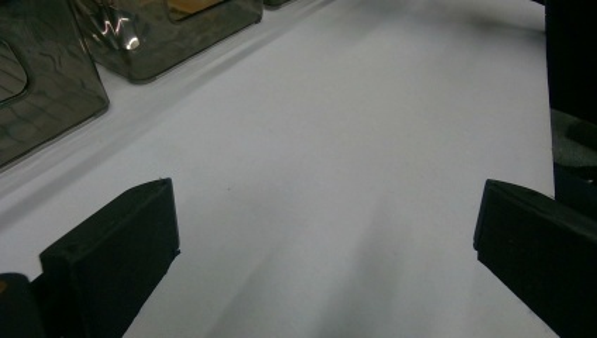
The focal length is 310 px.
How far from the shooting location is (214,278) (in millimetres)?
131

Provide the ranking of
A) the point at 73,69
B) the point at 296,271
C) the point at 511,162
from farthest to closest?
the point at 511,162 → the point at 73,69 → the point at 296,271

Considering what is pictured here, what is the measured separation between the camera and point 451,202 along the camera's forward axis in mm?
175

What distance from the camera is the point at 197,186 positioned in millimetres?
161

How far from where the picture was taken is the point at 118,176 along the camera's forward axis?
159mm

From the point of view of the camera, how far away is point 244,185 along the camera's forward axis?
0.544 ft

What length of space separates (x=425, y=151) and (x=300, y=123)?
0.09 metres

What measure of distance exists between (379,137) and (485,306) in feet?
0.37

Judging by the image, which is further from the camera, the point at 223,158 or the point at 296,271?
the point at 223,158

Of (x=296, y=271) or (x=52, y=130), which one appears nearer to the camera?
(x=296, y=271)

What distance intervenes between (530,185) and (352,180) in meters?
0.12

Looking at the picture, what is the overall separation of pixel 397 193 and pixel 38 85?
19.3cm

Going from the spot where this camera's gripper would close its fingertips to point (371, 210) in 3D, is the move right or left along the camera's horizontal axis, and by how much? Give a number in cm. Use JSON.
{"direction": "right", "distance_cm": 2.9}

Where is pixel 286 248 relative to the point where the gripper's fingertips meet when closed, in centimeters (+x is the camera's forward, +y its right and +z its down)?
(3.1, -1.5, 3.0)

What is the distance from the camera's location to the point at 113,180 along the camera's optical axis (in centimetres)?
15.7

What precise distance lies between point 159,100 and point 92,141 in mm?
49

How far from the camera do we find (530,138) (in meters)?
0.22

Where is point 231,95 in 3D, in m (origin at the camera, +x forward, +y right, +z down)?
(0.215, -0.047, -0.052)

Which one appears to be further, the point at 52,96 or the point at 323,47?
the point at 323,47

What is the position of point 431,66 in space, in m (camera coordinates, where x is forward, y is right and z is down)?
(0.277, 0.121, -0.093)

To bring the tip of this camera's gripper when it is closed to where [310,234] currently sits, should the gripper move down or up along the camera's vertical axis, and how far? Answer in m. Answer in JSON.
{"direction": "down", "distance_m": 0.025}

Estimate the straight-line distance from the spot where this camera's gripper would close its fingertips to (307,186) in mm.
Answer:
57

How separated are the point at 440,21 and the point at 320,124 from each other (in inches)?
9.85

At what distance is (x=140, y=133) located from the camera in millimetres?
181

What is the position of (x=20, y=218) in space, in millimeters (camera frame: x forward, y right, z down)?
(138, -127, 23)

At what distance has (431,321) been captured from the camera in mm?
130

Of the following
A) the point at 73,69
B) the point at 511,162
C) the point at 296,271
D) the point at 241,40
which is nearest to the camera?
the point at 296,271
